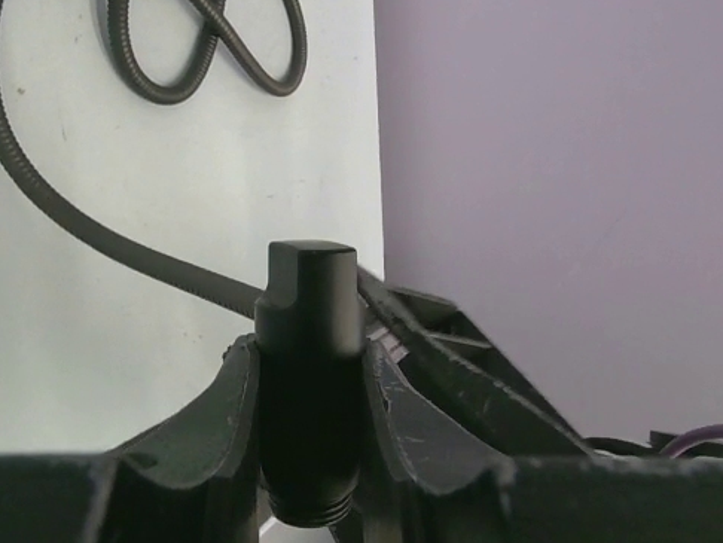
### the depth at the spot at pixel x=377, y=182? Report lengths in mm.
803 millimetres

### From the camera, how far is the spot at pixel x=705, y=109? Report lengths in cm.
69.6 centimetres

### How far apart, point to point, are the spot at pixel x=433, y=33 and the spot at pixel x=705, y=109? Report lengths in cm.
35.0 centimetres

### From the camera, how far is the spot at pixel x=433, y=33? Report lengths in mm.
811 millimetres

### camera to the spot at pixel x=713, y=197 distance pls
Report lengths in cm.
70.9 centimetres

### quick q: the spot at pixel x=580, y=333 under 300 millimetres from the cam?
No

